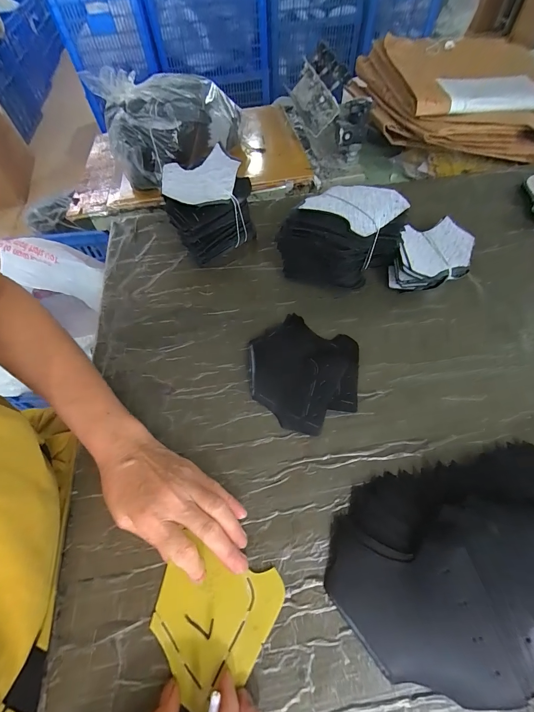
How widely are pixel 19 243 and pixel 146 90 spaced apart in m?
0.45

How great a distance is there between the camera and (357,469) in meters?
0.32

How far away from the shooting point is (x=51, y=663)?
9.52 inches

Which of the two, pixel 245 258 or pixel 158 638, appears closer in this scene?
pixel 158 638

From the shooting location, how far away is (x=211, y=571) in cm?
27.3

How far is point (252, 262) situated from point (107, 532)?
1.262 ft

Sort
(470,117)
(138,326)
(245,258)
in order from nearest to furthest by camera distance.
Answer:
(138,326), (245,258), (470,117)

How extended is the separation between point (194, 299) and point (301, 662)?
40.1 cm

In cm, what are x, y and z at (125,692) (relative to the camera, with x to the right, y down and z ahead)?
(-10.8, 25.7, 23.7)

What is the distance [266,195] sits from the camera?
0.60m

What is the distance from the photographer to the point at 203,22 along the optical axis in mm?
1725

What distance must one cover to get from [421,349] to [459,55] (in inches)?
31.28

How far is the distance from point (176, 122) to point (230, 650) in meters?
0.70

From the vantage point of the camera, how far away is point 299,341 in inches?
15.51

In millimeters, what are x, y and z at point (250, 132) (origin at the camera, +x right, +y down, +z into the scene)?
(-36, -483, 667)

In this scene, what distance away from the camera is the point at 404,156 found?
0.65m

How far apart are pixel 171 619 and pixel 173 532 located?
0.08 meters

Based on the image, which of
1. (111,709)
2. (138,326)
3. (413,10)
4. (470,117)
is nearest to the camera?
(111,709)

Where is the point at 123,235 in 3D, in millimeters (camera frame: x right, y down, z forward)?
(-237, -200, 511)

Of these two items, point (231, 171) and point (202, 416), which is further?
point (231, 171)

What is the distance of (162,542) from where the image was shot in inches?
9.67

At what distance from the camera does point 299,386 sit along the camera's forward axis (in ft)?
1.19

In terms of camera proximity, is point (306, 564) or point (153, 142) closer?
point (306, 564)
